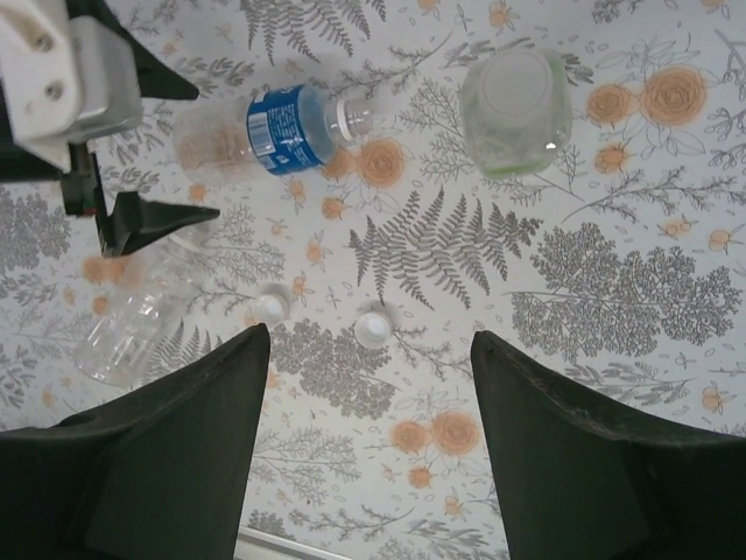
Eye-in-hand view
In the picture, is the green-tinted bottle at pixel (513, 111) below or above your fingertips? above
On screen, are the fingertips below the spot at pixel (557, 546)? no
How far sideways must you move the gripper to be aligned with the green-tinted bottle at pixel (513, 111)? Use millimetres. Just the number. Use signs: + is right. 62
